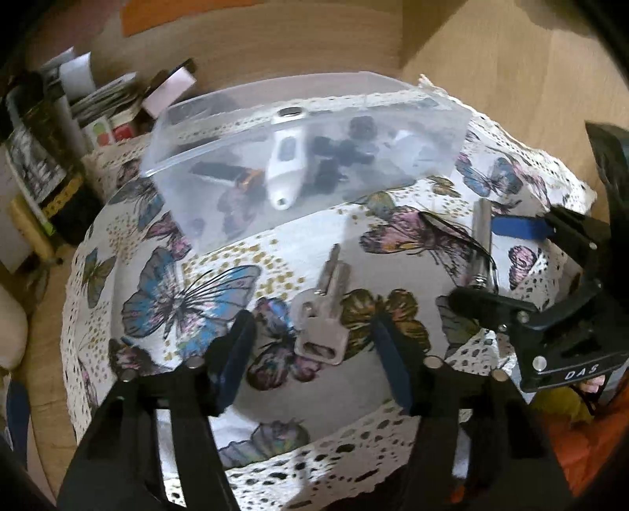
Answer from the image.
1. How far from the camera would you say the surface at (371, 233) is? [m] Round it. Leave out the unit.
0.16
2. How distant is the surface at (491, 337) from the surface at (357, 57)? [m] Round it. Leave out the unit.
0.50
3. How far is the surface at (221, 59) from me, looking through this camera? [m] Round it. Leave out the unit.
0.26
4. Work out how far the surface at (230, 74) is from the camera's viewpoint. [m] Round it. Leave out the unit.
0.29
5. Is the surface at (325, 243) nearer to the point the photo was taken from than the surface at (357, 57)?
Yep.
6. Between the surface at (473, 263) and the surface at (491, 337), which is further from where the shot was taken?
surface at (473, 263)
